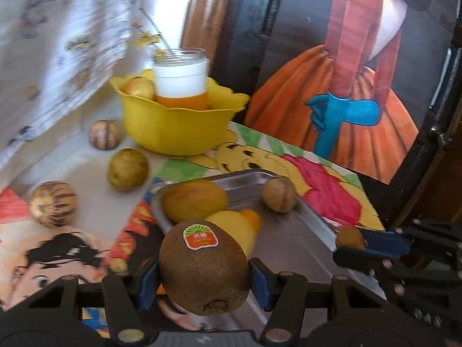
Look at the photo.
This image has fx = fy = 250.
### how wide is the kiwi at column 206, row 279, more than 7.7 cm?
No.

